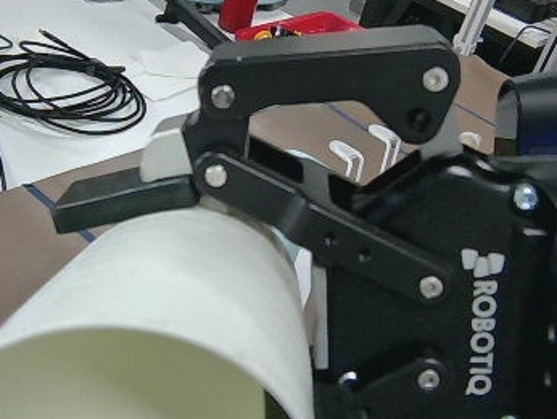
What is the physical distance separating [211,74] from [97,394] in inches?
3.46

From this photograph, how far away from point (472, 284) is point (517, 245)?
1.4 cm

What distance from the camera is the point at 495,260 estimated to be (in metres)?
0.181

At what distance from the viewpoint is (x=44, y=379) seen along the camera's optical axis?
0.185 m

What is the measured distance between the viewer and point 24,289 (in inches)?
24.44

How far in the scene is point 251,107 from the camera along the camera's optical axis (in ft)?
0.564

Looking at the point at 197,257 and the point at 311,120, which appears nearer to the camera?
the point at 197,257

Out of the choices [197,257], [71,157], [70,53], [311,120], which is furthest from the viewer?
[70,53]

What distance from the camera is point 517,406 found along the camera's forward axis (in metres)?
0.192

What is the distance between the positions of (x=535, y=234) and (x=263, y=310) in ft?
0.224

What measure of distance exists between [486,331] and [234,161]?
0.075 meters

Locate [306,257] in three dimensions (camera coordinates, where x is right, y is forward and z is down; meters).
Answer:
(0.007, 0.196, 0.012)

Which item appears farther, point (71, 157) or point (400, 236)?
point (71, 157)

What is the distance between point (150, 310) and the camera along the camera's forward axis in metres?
0.136

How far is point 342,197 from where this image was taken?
0.652 feet

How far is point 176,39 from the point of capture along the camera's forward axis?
50.82 inches

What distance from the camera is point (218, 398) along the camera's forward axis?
0.647ft

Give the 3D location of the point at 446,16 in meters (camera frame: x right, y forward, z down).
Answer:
(0.422, 1.848, -0.482)

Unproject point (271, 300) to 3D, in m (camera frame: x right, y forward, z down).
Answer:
(-0.002, 0.167, 0.020)

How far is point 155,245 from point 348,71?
59 mm

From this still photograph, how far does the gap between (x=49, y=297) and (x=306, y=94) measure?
0.071 meters

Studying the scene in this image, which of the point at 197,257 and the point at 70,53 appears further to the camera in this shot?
the point at 70,53

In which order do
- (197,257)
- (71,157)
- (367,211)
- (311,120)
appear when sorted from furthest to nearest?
1. (311,120)
2. (71,157)
3. (367,211)
4. (197,257)
